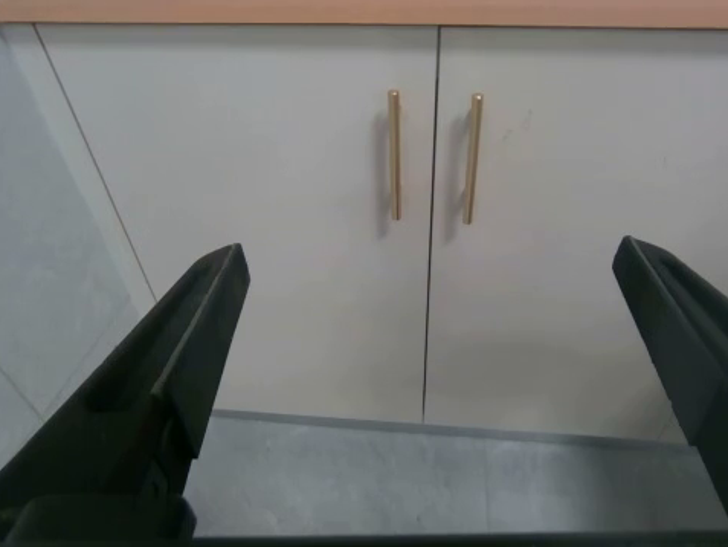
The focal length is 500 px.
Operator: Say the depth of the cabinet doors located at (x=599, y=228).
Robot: 545mm
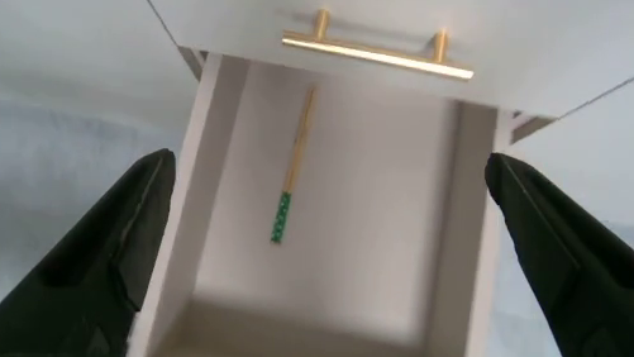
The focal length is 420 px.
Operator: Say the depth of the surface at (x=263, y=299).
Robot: 572mm
